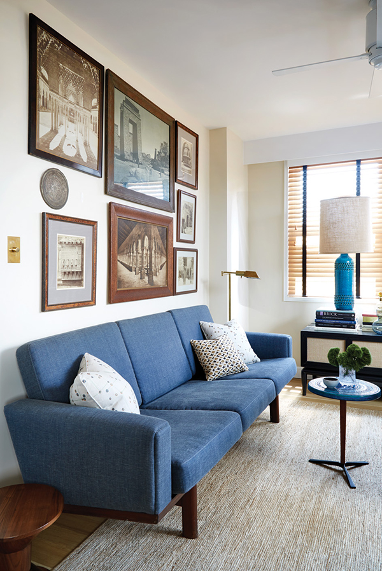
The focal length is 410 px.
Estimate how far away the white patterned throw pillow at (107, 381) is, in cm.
183.3
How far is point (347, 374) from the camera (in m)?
2.475
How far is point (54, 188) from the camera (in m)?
2.205
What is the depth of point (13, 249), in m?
1.966
